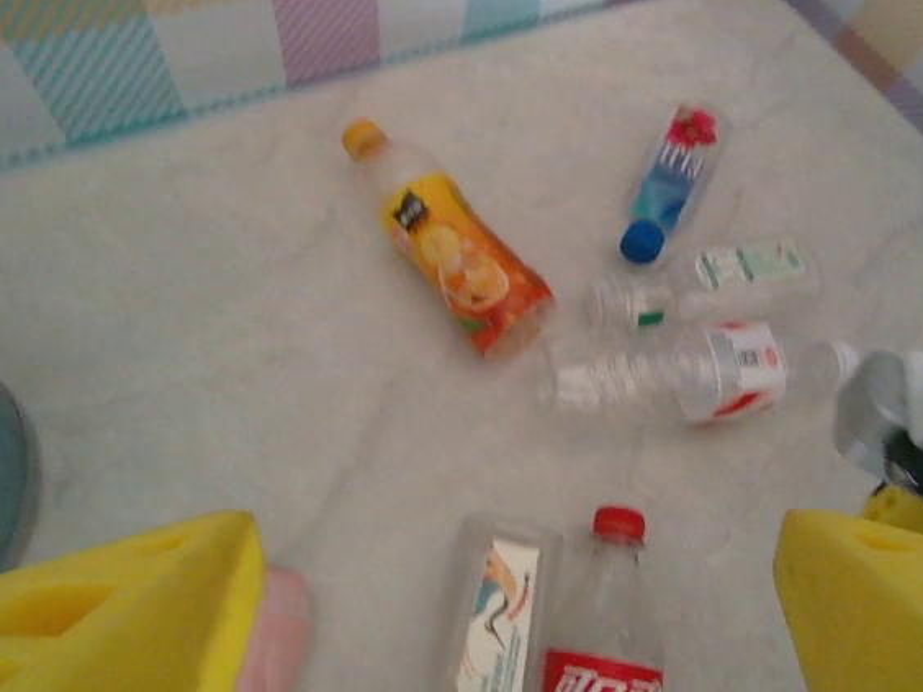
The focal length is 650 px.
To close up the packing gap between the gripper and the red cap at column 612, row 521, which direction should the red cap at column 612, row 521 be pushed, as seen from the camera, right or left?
Left
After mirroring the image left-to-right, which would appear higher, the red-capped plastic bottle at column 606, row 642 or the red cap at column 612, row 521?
The red cap
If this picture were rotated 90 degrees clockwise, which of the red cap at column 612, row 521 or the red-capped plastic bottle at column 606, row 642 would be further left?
The red-capped plastic bottle
